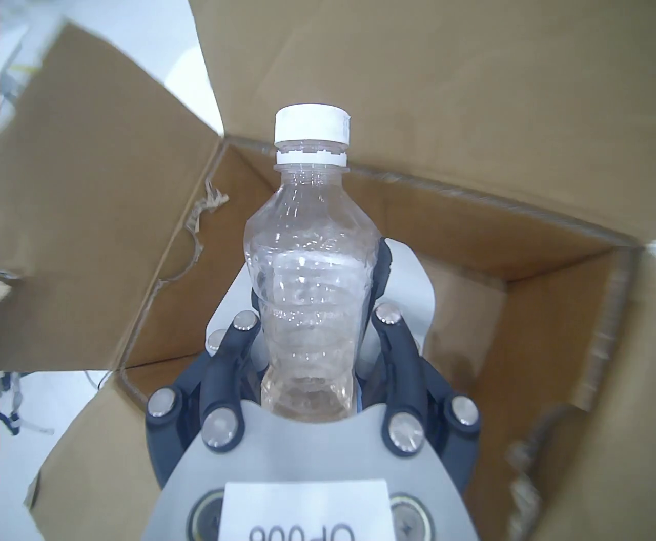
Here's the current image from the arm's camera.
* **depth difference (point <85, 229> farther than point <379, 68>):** 35 mm
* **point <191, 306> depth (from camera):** 253 mm
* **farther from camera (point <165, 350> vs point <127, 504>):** point <165, 350>
